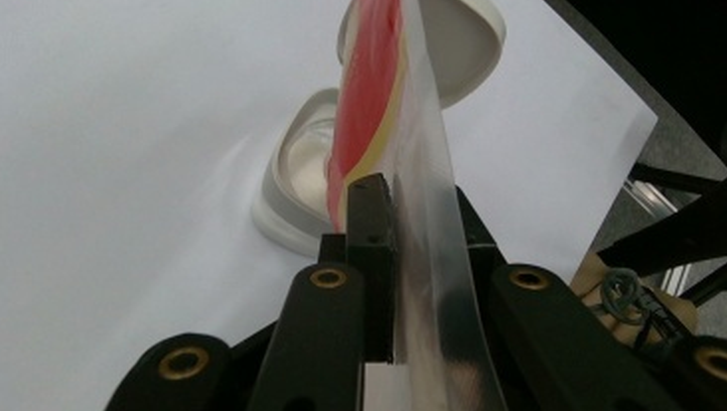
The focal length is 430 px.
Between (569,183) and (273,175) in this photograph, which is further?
(569,183)

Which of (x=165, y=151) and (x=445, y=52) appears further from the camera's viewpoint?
(x=165, y=151)

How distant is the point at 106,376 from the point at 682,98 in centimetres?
130.3

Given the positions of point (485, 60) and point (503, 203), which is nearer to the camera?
point (485, 60)

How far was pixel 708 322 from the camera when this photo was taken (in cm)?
125.2

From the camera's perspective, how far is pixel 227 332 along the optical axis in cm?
28.2

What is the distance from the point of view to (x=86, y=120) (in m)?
0.283

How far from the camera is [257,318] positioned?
0.290 meters

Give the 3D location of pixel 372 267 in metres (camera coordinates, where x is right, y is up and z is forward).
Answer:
(0.002, -0.012, 0.084)

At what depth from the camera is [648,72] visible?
1113 millimetres

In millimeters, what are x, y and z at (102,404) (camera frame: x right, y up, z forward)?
(-155, -118, 251)

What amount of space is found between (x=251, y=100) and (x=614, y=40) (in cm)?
114.6

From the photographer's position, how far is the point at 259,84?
12.97 inches

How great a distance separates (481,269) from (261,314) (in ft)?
0.772

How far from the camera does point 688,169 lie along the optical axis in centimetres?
132.3

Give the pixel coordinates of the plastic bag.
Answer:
(404,118)

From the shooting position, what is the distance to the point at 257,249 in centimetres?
30.1

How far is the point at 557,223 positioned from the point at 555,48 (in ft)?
0.589
